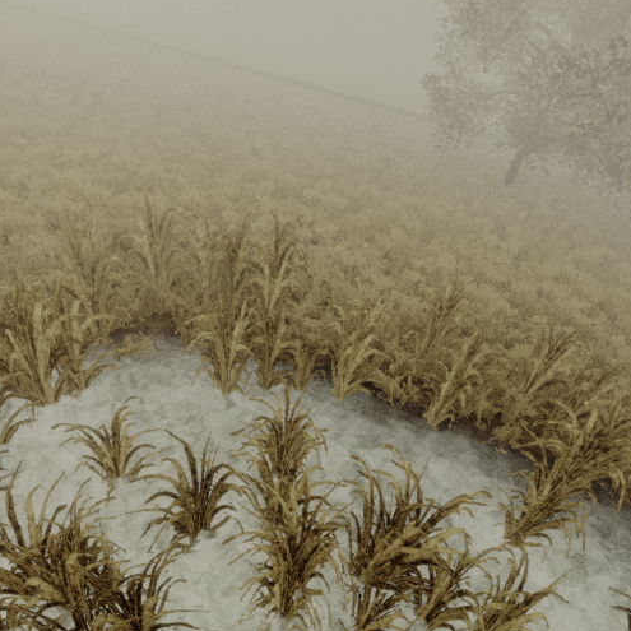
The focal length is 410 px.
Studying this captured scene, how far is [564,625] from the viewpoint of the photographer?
3969 mm

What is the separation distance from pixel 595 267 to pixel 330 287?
8460mm

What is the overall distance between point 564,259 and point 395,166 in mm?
7116

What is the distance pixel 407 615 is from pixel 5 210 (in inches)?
326

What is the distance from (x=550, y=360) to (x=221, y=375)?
14.0 feet

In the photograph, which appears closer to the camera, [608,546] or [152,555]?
[152,555]

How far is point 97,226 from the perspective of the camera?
24.1 ft

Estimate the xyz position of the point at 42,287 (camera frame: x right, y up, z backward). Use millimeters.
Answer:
(-3787, 389, -6005)

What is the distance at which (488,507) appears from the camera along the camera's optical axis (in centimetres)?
481

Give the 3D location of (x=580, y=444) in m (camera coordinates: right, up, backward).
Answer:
(2.79, -1.35, -4.08)

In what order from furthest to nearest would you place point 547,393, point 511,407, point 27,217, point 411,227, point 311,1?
point 311,1 > point 411,227 > point 27,217 > point 547,393 > point 511,407

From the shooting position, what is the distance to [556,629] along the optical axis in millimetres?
3938

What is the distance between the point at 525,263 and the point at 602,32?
11.8m

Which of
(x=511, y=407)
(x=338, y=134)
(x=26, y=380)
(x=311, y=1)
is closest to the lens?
(x=26, y=380)

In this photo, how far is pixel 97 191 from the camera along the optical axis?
326 inches

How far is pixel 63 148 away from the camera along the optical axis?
10.3 m

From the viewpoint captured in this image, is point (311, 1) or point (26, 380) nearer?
point (26, 380)

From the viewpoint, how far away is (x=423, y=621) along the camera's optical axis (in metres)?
3.65

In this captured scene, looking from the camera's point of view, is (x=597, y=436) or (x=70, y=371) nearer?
(x=597, y=436)
